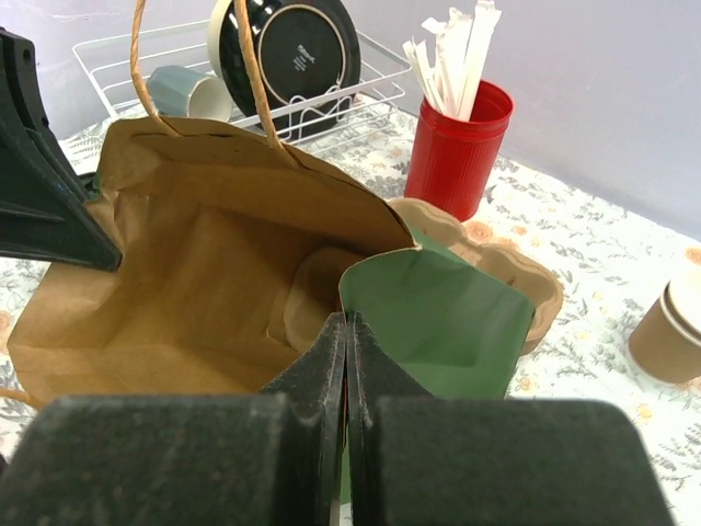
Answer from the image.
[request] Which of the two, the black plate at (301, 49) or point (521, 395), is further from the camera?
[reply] I think the black plate at (301, 49).
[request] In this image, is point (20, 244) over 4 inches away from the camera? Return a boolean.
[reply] true
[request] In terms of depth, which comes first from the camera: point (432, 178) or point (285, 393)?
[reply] point (285, 393)
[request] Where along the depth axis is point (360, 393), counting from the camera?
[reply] It's about 3.1 inches away.
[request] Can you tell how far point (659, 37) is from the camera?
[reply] Somewhere near 19.6 inches.
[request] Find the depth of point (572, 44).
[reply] It's about 21.9 inches away.
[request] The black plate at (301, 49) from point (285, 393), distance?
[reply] Roughly 24.1 inches.
